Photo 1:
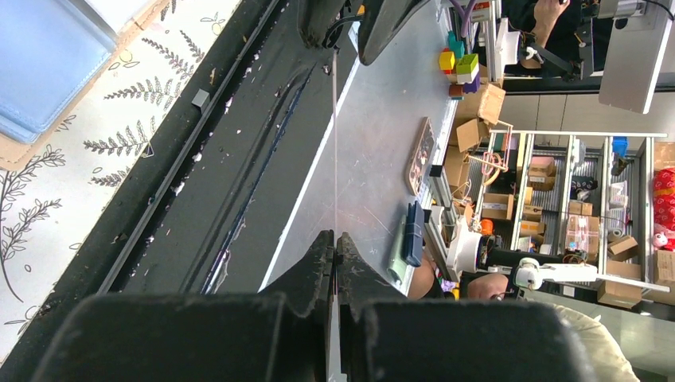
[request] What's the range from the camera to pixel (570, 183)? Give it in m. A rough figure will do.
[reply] The camera depth at pixel (570, 183) is 3.5 metres.
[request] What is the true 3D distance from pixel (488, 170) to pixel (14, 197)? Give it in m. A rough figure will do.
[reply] Straight-line distance, pixel (488, 170) to pixel (14, 197): 4.1 metres.
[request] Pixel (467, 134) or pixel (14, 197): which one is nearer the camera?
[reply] From the camera's viewpoint, the closer of pixel (467, 134) and pixel (14, 197) is pixel (14, 197).
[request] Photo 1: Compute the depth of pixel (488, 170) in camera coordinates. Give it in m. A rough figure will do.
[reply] The distance between the lens and pixel (488, 170) is 3.8 metres.
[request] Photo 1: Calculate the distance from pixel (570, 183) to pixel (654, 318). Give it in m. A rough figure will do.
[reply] The estimated distance from pixel (654, 318) to pixel (570, 183) is 1.4 metres.
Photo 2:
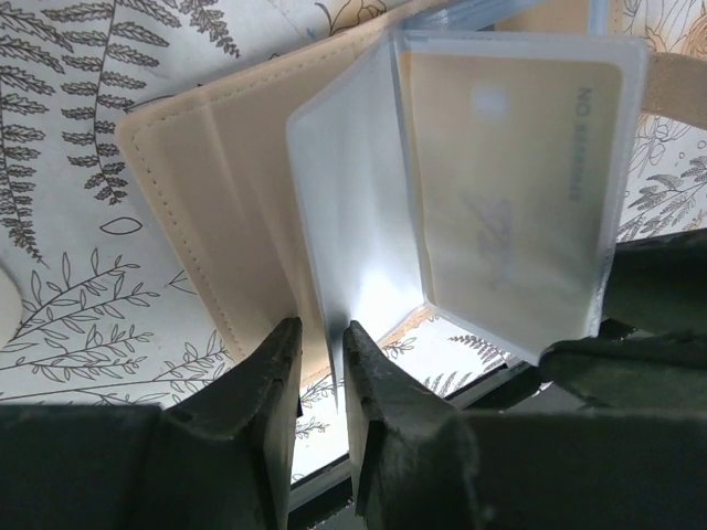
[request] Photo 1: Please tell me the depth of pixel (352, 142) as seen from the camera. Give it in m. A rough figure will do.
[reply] The camera is separated from pixel (352, 142) by 0.4 metres.
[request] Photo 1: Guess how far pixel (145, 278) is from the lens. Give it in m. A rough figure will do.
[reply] The distance between the lens and pixel (145, 278) is 0.2 metres.
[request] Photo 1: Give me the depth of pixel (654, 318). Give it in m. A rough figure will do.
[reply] Along the camera's viewing axis, pixel (654, 318) is 2.8 metres out.
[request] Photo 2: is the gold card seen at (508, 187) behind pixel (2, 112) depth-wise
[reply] yes
